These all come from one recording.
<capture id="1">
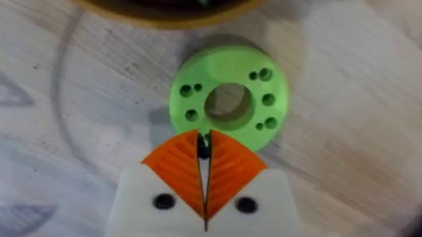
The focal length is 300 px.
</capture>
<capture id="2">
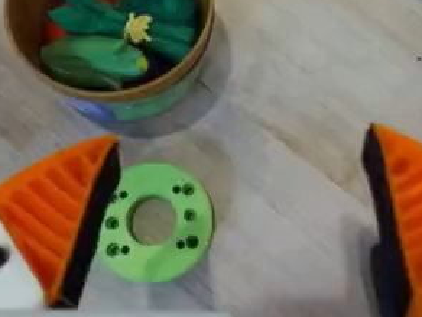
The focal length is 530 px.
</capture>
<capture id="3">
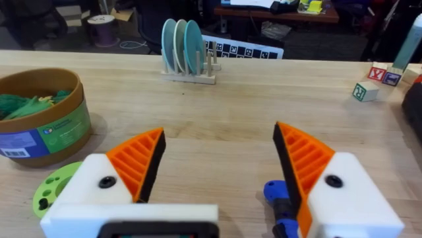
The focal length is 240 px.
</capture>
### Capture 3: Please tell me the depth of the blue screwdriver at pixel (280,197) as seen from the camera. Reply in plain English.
Maybe 28.5 cm.

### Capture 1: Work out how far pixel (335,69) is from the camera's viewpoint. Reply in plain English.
The depth is 24.0 cm.

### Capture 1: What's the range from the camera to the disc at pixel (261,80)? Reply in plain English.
The disc at pixel (261,80) sits about 21.6 cm away.

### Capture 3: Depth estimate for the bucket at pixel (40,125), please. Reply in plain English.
31.0 cm from the camera.

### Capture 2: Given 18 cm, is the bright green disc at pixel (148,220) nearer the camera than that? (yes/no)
no

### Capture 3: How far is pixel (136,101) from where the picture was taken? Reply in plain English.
Around 49.2 cm.

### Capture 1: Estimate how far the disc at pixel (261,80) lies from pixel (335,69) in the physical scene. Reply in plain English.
Looks like 6.7 cm.

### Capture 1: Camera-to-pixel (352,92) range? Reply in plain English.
Roughly 24.9 cm from the viewpoint.

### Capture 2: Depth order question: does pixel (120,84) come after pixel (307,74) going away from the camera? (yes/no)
no

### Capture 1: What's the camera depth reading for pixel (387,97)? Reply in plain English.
Around 25.4 cm.

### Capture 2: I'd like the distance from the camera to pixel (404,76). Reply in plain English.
Estimated at 43.9 cm.

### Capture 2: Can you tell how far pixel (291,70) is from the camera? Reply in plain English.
Roughly 44.2 cm.

